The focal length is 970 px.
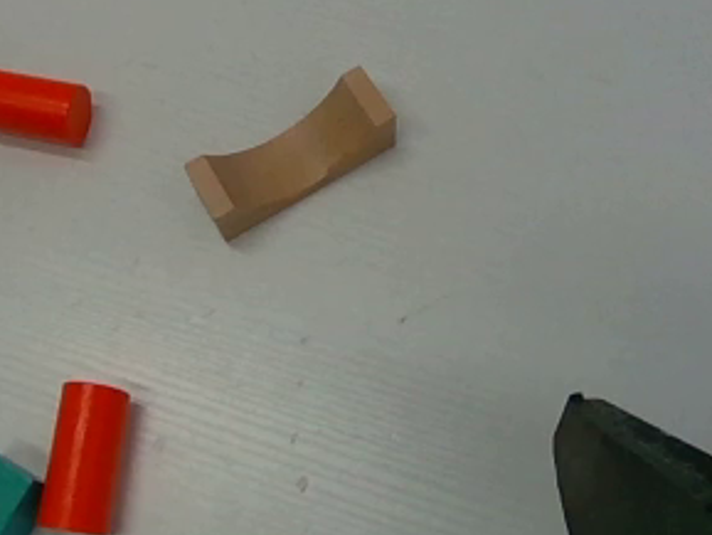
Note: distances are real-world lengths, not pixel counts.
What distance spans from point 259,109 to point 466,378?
13.0 centimetres

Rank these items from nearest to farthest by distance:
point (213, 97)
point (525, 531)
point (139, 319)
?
point (525, 531), point (139, 319), point (213, 97)

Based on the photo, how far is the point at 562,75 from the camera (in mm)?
377

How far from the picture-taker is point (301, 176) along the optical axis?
35.9 cm

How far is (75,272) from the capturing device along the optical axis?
35.8 cm

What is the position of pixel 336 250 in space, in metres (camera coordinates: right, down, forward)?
(-0.008, -0.006, 0.357)

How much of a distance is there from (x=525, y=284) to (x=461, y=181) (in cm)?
4.5

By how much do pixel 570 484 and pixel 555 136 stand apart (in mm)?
243

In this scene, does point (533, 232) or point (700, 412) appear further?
point (533, 232)

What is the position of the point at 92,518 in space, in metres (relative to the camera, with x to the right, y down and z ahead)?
(-0.086, 0.082, 0.310)

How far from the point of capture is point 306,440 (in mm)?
335

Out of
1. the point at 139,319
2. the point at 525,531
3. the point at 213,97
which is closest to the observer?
the point at 525,531

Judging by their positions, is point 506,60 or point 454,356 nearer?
point 454,356

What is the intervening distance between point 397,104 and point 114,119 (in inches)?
4.37

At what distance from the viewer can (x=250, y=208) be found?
0.348 m

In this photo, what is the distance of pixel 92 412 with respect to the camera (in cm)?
31.8

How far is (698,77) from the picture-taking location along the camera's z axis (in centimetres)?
37.4

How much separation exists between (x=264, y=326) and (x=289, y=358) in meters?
0.015

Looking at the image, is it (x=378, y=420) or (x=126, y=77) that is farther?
(x=126, y=77)

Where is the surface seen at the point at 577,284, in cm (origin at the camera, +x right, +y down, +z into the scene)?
(7.7, 0.6, 35.0)

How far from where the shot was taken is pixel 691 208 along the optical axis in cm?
35.8

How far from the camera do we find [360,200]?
363 mm

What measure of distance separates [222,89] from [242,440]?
0.452 ft
